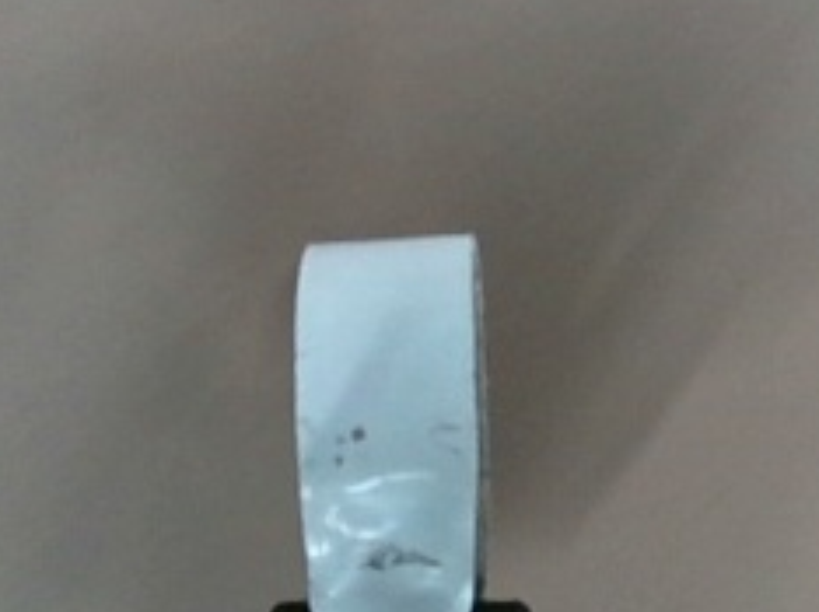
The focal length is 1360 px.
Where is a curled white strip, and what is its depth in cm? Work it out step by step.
Pixel: (390, 512)
Opposite edges: (306, 549), (481, 549)
Size in pixels = 481 - 306 = 175 px
Physical size: about 1.9 cm
Depth = focal length * physical size / size in pixels = 1360 * 1.9 / 175 = 14.8 cm
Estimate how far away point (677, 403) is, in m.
0.190
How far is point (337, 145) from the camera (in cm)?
17.5
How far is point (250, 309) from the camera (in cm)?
17.9
